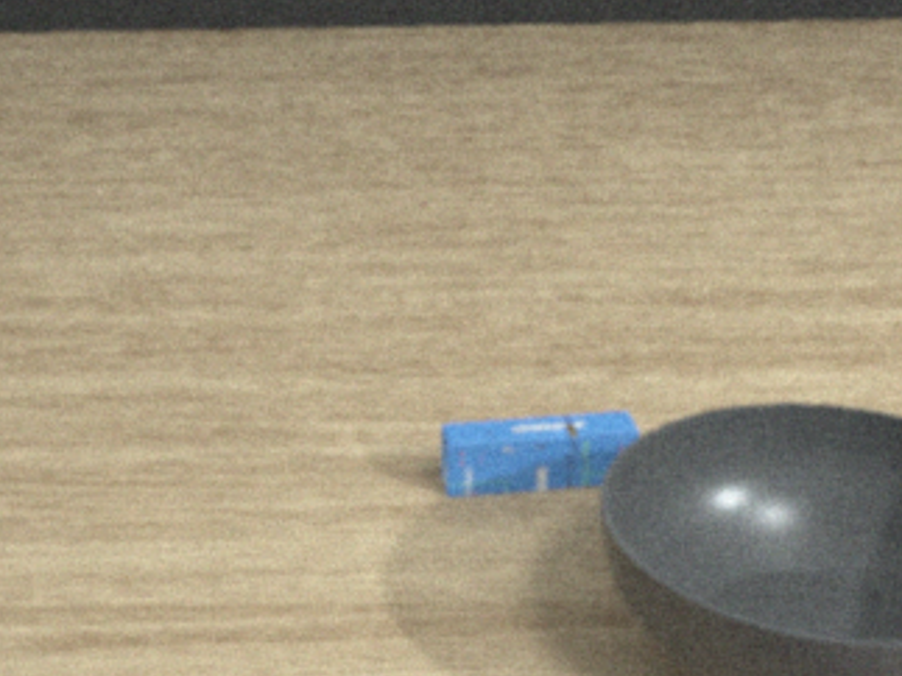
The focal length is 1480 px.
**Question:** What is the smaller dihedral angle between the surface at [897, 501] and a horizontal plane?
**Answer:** 57°.

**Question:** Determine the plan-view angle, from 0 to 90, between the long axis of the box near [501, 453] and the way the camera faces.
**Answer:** 81°.

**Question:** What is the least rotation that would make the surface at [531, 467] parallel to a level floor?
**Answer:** 90°.

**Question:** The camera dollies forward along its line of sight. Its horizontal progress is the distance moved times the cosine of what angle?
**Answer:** 24°.

